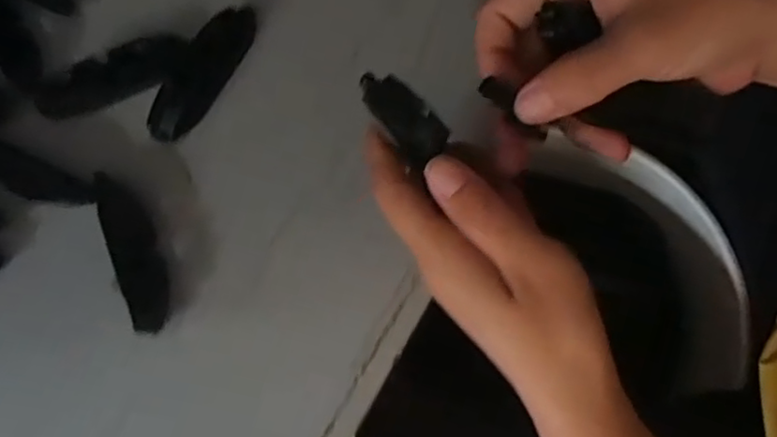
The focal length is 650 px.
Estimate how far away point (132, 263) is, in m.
0.304
